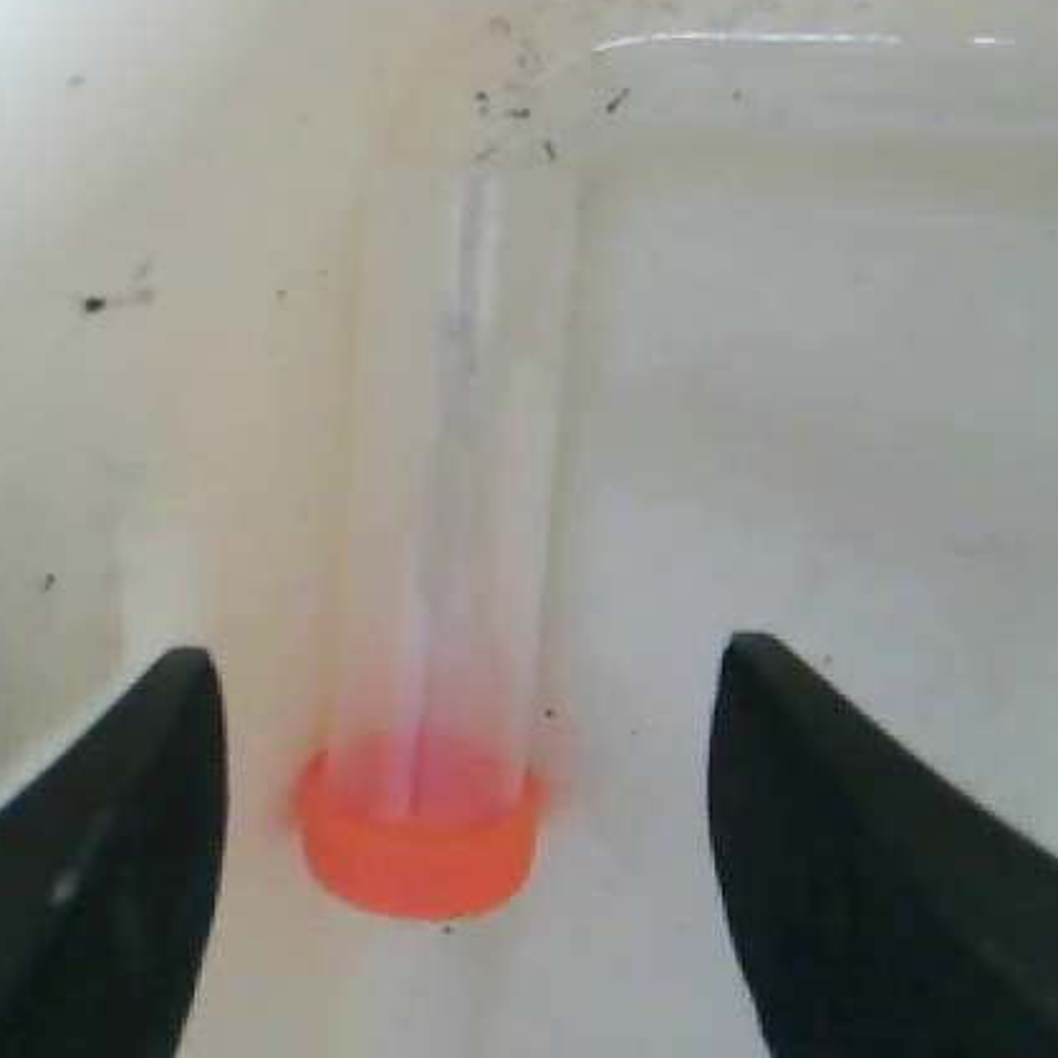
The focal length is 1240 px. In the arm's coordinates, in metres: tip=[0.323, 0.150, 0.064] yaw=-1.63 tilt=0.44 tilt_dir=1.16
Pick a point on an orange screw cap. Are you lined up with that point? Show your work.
Orange screw cap: at (417, 829)
Spot straight below the gripper: (632, 541)
Gap right in the picture ~ -0.024 m
Gap up in the picture ~ -0.039 m
Picture right, in the arm's axes = (cos(yaw), sin(yaw)) = (cos(-1.63), sin(-1.63)) = (-0.059, -0.998)
Picture up, in the arm's axes = (-sin(yaw), cos(yaw)) = (0.998, -0.059)
Move = gap right * picture right + gap up * picture up = -0.024 * (-0.059, -0.998) + (-0.039) * (0.998, -0.059) = (-0.038, 0.026) m
Goal = tip + move = (0.323, 0.150) + (-0.038, 0.026) = (0.285, 0.176) m
Length of the move = sqrt((-0.038)**2 + 0.026**2) = 0.046 m
Lined up (within 0.02 m)? 0.046 >= 0.02, so no
